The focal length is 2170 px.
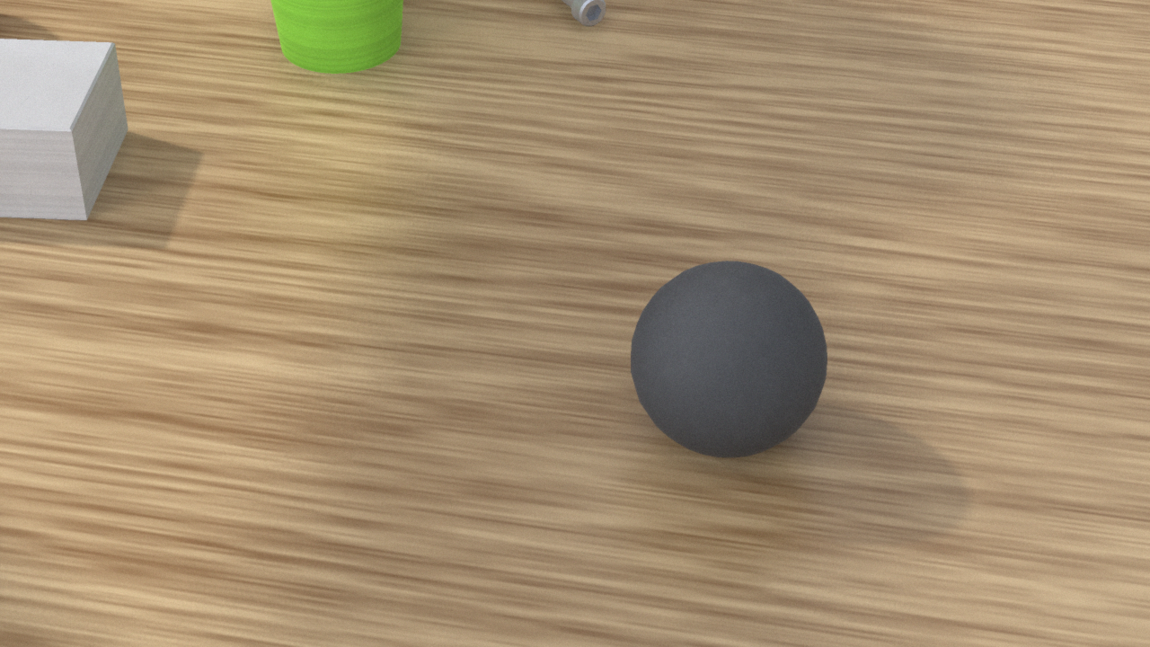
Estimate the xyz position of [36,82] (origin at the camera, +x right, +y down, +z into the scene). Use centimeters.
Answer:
(-18.3, -8.2, 73.7)

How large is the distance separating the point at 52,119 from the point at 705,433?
0.256 metres

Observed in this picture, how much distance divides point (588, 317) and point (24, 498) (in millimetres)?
183

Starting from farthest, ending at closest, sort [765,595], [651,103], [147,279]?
1. [651,103]
2. [147,279]
3. [765,595]

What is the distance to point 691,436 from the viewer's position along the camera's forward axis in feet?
2.011

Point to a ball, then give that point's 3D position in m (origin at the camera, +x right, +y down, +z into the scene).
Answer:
(729, 358), at (0.042, 0.010, 0.599)

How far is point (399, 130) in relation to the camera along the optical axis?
78.1cm

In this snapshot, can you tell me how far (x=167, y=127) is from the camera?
0.784 metres

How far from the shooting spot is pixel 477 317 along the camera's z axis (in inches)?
27.22

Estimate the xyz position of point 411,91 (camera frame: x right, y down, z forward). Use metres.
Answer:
(-0.060, -0.086, 0.802)

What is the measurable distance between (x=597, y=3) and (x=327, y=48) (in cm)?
10.7

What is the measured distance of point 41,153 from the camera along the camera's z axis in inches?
28.34

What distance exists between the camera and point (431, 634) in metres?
0.579

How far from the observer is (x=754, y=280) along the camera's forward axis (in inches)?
24.05

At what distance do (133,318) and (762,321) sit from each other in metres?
0.212

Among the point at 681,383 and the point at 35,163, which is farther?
the point at 35,163

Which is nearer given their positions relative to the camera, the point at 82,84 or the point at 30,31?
the point at 82,84

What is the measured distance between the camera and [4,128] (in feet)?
2.347
